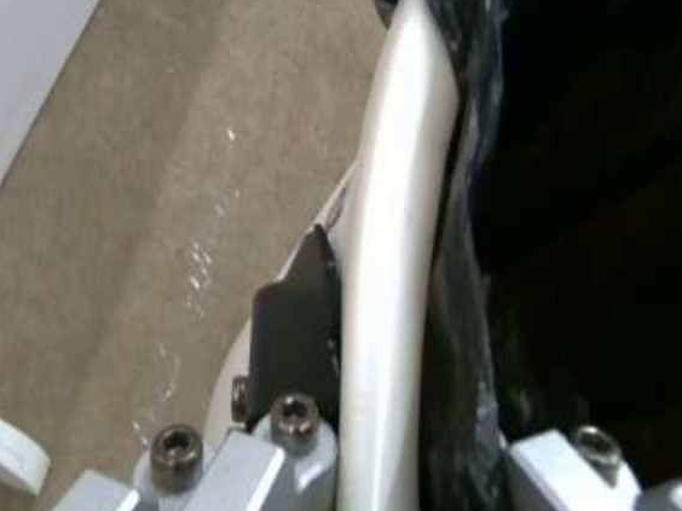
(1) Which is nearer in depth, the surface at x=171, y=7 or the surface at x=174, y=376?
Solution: surface at x=174, y=376
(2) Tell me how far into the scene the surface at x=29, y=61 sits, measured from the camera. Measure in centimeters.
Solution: 55.6
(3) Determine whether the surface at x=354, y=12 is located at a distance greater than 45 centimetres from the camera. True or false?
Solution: true
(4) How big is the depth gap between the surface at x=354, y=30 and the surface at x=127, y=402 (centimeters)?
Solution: 31.0
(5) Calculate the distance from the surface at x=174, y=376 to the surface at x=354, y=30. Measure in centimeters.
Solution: 46.5
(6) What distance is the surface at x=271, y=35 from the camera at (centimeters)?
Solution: 78.0
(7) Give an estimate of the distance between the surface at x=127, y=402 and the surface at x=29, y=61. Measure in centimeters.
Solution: 27.1
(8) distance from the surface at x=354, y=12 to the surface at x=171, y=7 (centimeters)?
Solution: 25.9
